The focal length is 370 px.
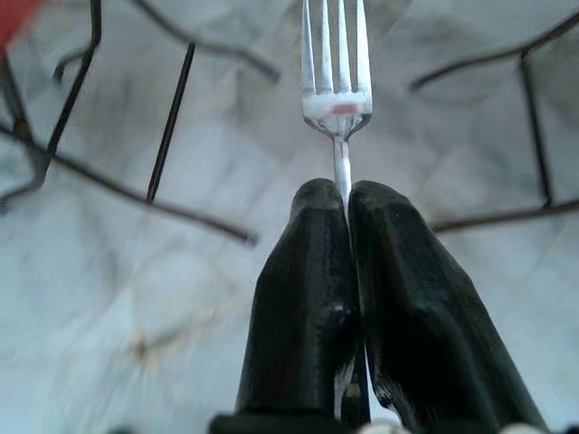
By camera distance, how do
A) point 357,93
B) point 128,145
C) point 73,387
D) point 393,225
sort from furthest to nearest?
point 128,145 → point 73,387 → point 357,93 → point 393,225

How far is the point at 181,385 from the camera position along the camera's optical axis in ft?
2.282

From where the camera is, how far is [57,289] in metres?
0.812

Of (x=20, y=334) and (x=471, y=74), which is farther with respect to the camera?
(x=471, y=74)

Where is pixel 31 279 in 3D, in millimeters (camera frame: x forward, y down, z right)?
(826, 156, -591)

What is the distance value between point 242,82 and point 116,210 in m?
0.465

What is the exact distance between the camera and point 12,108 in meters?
0.515

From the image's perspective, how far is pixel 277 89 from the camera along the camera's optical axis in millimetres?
957

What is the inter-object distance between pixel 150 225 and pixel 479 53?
0.960 meters

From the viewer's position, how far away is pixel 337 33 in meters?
0.118

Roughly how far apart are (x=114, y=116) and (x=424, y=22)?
0.900m

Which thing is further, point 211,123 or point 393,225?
point 211,123

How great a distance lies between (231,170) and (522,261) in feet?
2.249

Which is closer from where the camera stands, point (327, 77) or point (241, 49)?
point (327, 77)

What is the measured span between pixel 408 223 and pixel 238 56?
1.058 meters

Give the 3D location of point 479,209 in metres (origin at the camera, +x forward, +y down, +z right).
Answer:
(0.812, -0.007, 0.438)

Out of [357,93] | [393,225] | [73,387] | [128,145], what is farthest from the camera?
[128,145]

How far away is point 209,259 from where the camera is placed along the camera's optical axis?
79.8 centimetres

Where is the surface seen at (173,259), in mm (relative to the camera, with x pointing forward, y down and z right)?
(805, 105, -255)

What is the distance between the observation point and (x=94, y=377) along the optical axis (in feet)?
2.372

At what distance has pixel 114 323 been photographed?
76.6 cm

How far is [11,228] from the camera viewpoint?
86.8 centimetres

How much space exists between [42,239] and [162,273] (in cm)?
32.1
